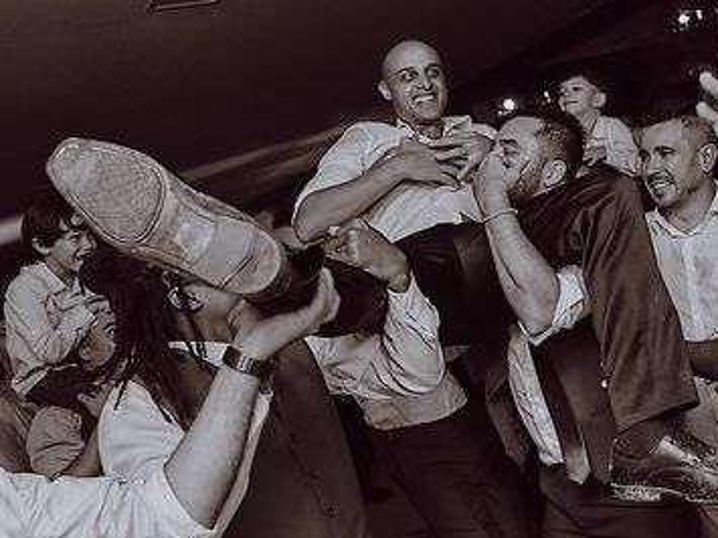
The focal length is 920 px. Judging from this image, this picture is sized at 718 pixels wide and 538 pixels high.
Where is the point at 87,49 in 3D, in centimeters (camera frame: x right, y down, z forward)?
(-121, -99, 425)

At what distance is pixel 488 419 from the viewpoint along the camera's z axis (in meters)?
2.96

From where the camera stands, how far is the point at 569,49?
773 centimetres

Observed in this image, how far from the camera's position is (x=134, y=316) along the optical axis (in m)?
1.83

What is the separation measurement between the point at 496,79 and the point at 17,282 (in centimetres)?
584

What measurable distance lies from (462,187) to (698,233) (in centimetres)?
71

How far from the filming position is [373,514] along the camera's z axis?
4872 mm

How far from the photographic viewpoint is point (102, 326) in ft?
11.5

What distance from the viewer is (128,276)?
1.88m

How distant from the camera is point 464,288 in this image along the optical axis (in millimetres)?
2366

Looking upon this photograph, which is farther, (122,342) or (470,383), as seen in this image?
(470,383)

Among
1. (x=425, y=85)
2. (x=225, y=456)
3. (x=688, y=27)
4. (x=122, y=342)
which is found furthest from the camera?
(x=688, y=27)

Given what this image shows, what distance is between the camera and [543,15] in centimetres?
681

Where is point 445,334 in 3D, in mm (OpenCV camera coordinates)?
(235, 176, 2454)

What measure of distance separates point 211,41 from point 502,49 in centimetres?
365

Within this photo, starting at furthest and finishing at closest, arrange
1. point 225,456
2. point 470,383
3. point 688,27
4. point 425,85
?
point 688,27 → point 470,383 → point 425,85 → point 225,456

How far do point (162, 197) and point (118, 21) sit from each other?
9.47 ft

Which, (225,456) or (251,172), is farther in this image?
(251,172)

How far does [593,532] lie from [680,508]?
23 cm

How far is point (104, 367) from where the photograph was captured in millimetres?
3312

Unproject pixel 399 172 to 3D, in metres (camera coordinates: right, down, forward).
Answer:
(0.12, -0.28, 2.68)

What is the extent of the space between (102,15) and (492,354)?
223cm

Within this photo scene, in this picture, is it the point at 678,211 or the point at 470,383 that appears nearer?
the point at 678,211
